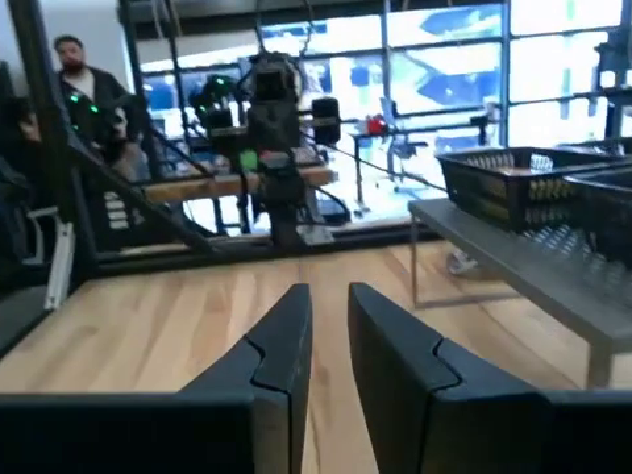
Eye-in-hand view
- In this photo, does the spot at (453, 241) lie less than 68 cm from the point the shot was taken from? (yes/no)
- yes
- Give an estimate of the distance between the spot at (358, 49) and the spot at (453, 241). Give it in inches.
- about 170 in
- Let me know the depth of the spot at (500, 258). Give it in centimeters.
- about 32 cm
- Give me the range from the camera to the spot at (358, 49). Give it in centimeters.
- about 427 cm
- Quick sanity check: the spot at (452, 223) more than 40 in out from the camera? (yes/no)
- no
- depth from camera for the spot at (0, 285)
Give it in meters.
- about 0.73 m
